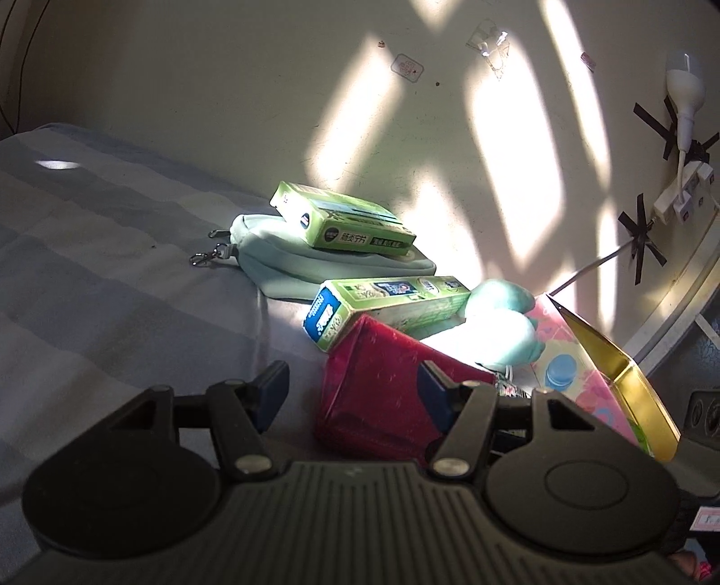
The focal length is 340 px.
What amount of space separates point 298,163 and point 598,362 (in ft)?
1.93

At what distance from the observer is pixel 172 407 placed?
80mm

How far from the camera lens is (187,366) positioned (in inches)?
6.15

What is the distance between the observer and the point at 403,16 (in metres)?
0.27

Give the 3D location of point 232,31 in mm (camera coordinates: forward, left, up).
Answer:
(269, 129, 281)

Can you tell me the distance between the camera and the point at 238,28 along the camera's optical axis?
26.8 cm

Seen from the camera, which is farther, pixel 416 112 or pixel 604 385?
pixel 416 112

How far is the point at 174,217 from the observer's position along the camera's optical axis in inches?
9.94

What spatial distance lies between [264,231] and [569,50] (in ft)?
1.41

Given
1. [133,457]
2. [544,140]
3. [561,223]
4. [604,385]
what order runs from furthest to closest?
[561,223] → [544,140] → [604,385] → [133,457]

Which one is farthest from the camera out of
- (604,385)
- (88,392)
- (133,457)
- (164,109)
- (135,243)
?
(164,109)

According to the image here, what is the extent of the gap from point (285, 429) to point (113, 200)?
23.3cm

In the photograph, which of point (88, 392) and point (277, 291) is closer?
point (88, 392)

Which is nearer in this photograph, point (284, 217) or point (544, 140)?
point (284, 217)

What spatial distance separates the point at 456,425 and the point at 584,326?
51.3cm

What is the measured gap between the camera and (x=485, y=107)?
13.04 inches

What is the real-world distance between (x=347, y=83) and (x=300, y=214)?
6.84 inches

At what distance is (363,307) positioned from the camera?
0.691 feet

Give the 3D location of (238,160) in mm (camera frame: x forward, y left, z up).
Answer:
(360, 133, 151)

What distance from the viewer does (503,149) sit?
1.185 feet

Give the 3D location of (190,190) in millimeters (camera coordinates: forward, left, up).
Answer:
(302, 162, 100)

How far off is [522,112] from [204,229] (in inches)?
14.91

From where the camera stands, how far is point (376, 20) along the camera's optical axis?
273mm
